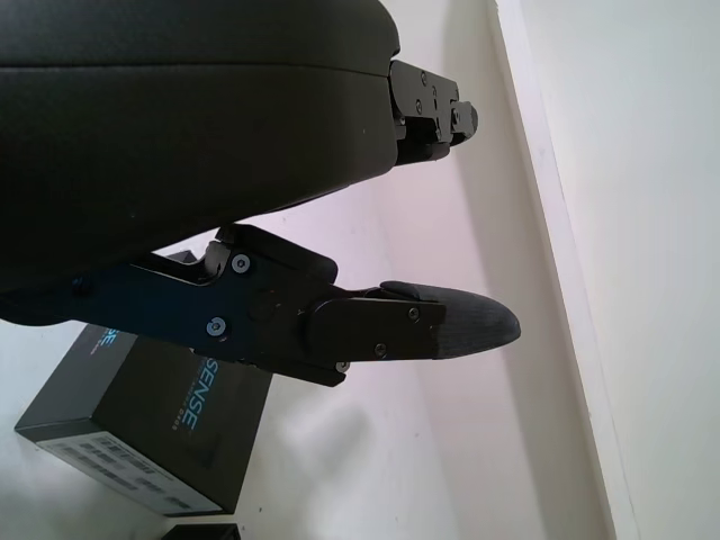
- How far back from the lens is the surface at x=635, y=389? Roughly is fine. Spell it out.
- forty-nine centimetres
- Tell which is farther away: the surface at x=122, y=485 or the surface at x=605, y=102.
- the surface at x=605, y=102
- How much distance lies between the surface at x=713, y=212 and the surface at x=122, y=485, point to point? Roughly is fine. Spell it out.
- fifty-five centimetres
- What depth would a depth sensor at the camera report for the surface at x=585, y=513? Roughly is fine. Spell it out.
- fifty-three centimetres
